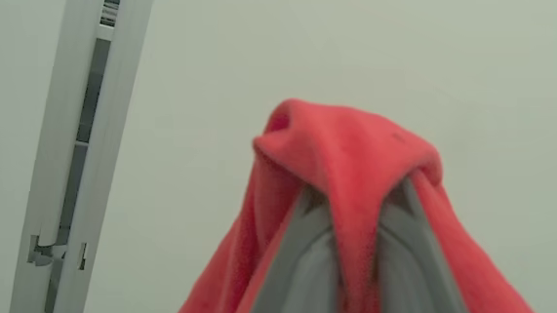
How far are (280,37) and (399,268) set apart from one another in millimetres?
576

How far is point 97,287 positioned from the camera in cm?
65.1

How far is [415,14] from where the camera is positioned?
2.149 ft

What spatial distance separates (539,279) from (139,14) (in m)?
0.780

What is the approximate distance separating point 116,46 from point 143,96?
67 mm

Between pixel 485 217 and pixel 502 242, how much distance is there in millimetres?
62

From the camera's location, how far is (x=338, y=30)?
0.637m

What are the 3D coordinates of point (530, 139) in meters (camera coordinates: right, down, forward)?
(0.417, -0.025, 0.750)

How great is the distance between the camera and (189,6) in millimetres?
590

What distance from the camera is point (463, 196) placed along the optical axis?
0.743 m

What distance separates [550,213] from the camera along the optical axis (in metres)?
0.796

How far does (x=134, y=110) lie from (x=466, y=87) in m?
0.476

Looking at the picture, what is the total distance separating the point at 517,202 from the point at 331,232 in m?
0.799

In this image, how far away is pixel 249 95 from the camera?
63.2cm

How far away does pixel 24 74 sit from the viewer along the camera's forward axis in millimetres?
575

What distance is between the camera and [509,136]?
74.0 cm

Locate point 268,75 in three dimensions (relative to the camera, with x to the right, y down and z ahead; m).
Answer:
(-0.013, -0.107, 0.631)

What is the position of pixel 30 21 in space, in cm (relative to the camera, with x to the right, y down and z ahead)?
(-27.9, -15.3, 56.2)
